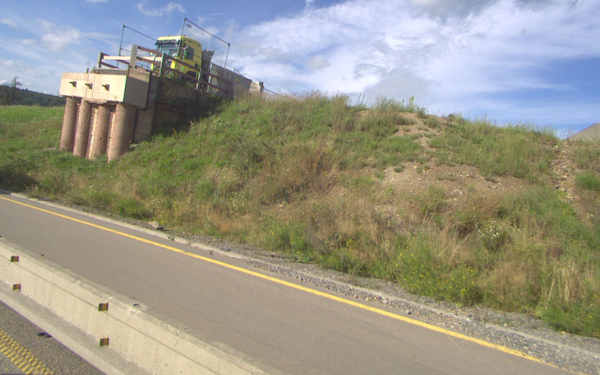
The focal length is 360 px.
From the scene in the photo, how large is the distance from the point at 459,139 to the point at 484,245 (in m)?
6.90

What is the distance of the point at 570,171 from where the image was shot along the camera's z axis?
13884 mm

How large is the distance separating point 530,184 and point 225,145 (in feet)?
38.2

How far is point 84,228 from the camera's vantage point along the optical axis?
7.67 m

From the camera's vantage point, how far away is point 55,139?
69.2ft

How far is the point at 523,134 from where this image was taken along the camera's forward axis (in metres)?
16.4

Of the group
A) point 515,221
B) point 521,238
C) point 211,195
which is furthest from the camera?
point 211,195

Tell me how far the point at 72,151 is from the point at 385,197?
1803 centimetres

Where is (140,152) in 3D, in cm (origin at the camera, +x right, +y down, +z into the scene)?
(-758, -162, 1716)

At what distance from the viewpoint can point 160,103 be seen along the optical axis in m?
18.4

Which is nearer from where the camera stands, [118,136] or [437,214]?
[437,214]

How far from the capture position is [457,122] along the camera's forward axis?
1655cm

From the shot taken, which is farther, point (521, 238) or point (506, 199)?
point (506, 199)

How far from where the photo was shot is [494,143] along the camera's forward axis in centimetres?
1472

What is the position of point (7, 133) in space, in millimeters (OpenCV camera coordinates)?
(-19071, -3391, 23445)

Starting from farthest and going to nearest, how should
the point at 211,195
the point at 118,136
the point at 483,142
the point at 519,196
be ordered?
the point at 118,136, the point at 483,142, the point at 211,195, the point at 519,196

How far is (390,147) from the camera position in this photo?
13263 mm

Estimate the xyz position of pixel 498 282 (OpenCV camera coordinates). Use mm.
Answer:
(3271, 1512, 5985)

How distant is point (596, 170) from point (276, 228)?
41.5 feet

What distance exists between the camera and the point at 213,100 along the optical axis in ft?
70.0

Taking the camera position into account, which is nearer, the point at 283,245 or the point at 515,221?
the point at 283,245

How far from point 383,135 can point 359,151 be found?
5.11 feet

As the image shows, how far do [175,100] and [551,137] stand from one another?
18.1 m
